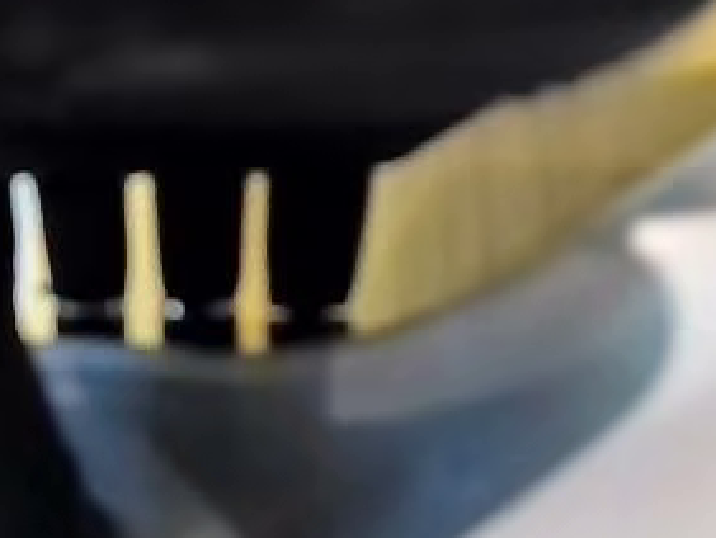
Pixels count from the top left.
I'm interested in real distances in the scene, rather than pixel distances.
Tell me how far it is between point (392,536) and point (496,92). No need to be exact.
7 centimeters.
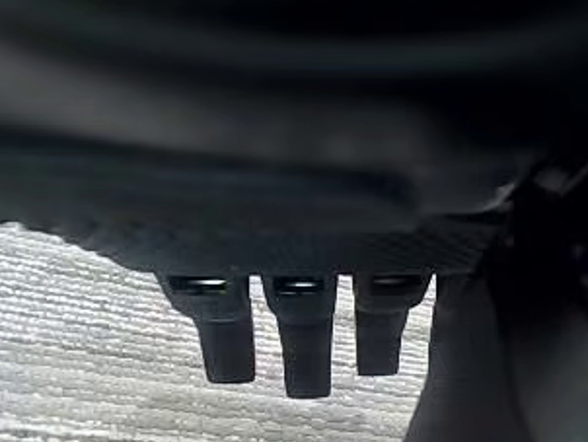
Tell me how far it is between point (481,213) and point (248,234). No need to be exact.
3 centimeters.
